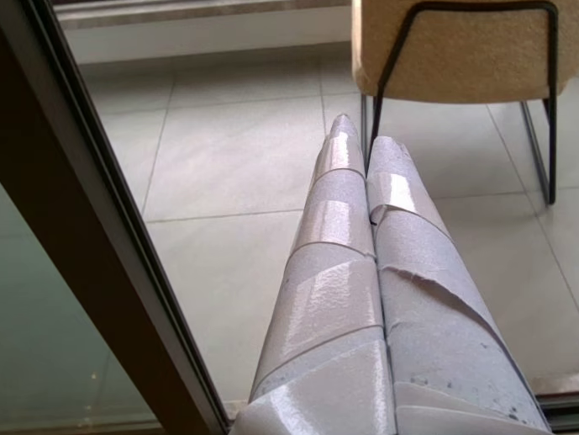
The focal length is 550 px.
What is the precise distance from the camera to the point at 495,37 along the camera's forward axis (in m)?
1.18

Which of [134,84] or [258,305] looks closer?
[258,305]

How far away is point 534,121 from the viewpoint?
178.9 cm

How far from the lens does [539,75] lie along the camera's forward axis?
127.3 centimetres

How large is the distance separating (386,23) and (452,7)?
147mm

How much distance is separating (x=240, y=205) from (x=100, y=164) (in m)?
1.13

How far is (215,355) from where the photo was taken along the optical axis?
132.9 cm

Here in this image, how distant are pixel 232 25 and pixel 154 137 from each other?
1.787ft

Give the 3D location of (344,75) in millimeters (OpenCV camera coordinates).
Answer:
(199, -536, 2048)

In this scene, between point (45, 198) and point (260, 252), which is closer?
point (45, 198)

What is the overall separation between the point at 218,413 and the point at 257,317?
1.348ft

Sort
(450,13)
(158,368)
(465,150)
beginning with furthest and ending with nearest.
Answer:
(465,150) > (450,13) > (158,368)

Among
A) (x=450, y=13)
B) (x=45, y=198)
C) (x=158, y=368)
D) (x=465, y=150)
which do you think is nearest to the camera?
(x=45, y=198)

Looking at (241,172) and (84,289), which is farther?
(241,172)

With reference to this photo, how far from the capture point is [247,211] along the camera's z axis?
1626 millimetres

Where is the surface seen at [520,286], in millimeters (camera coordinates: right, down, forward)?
(588, 178, 1376)

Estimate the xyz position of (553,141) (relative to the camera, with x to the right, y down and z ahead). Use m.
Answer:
(0.688, -0.198, 1.395)

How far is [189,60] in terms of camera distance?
7.118 feet

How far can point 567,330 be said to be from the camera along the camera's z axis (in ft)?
4.20

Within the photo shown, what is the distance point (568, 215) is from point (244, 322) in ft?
3.13

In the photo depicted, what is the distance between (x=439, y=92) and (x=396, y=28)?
220mm

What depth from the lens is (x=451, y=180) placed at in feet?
5.40

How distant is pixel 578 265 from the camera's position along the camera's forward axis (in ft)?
4.61
